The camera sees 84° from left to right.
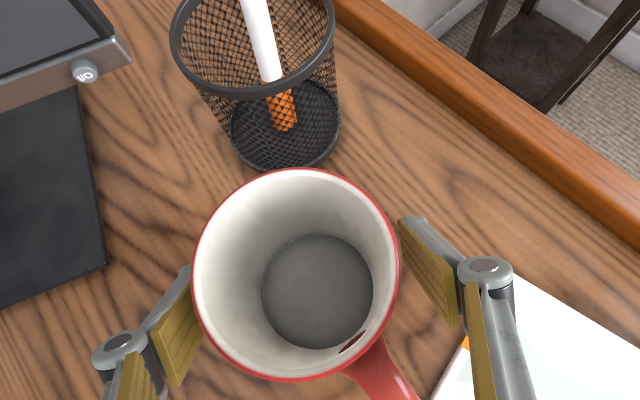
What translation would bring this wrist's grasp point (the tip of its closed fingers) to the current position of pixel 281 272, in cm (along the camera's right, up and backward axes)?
(-1.8, -1.0, -5.3)

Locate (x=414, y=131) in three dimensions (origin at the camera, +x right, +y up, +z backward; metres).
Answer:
(0.067, 0.049, -0.254)

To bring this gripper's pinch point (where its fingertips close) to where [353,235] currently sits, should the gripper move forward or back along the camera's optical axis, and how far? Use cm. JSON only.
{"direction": "forward", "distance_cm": 2.9}

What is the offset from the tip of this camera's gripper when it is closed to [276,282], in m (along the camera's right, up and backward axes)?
(-0.021, -0.016, -0.051)

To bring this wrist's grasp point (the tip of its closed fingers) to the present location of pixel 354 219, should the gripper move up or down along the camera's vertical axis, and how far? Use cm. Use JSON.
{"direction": "up", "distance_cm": 2.5}

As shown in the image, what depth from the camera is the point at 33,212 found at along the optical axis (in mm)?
251

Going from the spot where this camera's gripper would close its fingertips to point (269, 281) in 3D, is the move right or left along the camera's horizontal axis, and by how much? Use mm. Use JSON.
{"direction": "left", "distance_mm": 25}

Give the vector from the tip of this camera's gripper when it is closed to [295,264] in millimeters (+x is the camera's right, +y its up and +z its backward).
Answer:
(-9, -6, -54)

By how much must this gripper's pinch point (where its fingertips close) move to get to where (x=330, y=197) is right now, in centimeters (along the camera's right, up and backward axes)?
(1.1, 3.6, 0.7)

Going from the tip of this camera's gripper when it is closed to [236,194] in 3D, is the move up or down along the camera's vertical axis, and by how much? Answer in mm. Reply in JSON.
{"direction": "up", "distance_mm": 37}

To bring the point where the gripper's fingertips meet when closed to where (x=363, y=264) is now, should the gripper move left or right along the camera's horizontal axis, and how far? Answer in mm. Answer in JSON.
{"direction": "right", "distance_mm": 33}

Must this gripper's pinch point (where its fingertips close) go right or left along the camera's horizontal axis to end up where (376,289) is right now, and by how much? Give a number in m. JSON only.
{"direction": "right", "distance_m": 0.036}

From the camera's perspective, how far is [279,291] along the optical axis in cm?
21.8

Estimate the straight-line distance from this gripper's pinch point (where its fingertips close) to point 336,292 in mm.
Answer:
53

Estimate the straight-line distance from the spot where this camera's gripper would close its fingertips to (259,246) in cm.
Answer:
4.0

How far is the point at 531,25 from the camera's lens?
96.6 cm

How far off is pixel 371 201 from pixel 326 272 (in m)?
0.093

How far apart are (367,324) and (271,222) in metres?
0.069

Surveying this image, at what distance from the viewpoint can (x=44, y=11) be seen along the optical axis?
13.9 centimetres

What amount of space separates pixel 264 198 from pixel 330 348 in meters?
0.096
